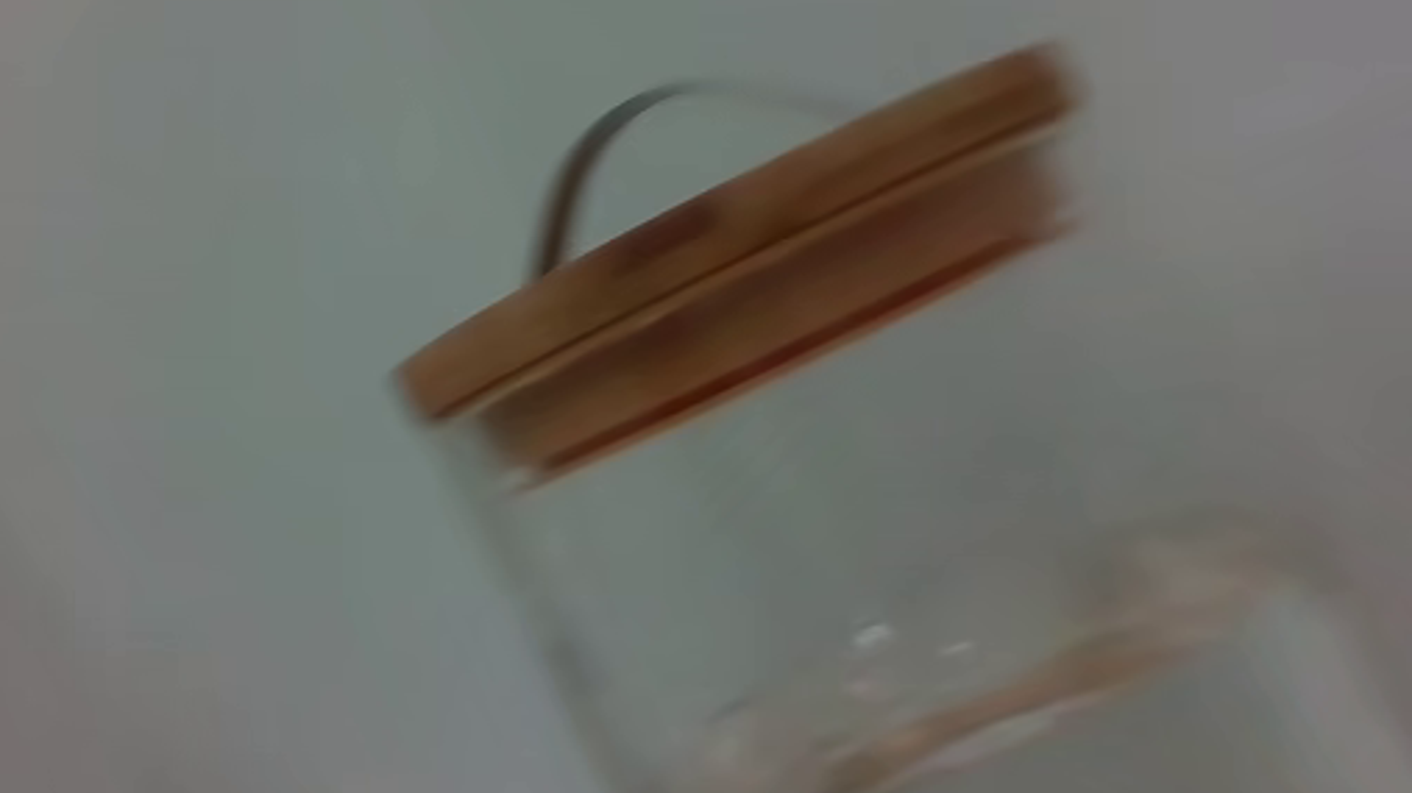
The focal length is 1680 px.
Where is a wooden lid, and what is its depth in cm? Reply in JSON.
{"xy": [875, 218], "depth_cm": 28.6}
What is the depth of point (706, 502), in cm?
38.9
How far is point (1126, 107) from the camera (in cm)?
31.9
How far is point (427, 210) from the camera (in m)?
0.419
